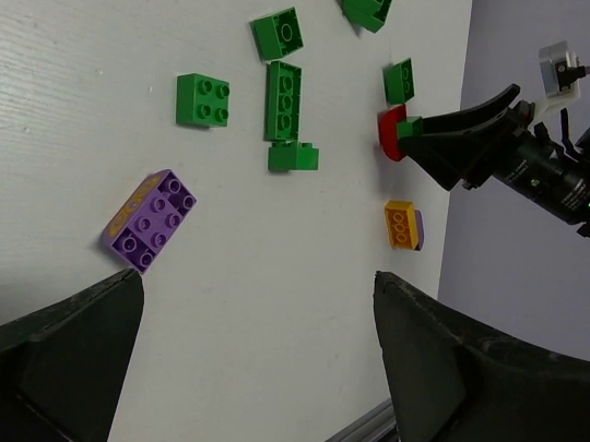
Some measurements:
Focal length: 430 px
How far does the purple brick seen at (151, 219) sit from pixel (517, 348)? A rough figure will do. Answer in a sentence.
Answer: Pixel (517, 348) and the purple brick seen at (151, 219) are 23 centimeters apart.
Depth of the purple brick seen at (151, 219) from the viewer? A rough figure will do. Answer in a sentence.
Answer: Relative to the camera, the purple brick seen at (151, 219) sits at a depth of 27 centimeters.
Could you check if pixel (522, 166) is closer to the camera than 97 centimeters?
Answer: yes
Give an estimate of the distance between pixel (188, 386) and pixel (422, 22). A rough figure will do. Answer in a sentence.
Answer: A string stretched from pixel (188, 386) to pixel (422, 22) would measure 54 centimeters.
Between pixel (329, 24) and pixel (517, 348), what's closest to the camera? Answer in a sentence.
Answer: Out of pixel (329, 24) and pixel (517, 348), closest to the camera is pixel (517, 348).
what is distance of pixel (422, 22) to the camera
A rough figure will do. Tell me briefly.
Answer: Measured from the camera, pixel (422, 22) is 59 centimeters away.
Pixel (188, 386) is less than 14 centimeters from camera, true?
Answer: no
distance from camera to pixel (467, 285)? A rough figure will do. Tell me briefly.
Answer: The camera is separated from pixel (467, 285) by 80 centimeters.
